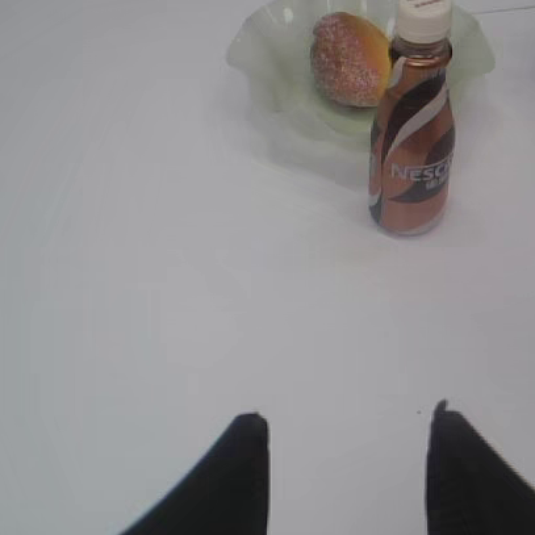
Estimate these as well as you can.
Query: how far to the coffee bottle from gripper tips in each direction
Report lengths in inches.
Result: Roughly 1.7 inches to the right, 0.6 inches up and 12.4 inches forward.
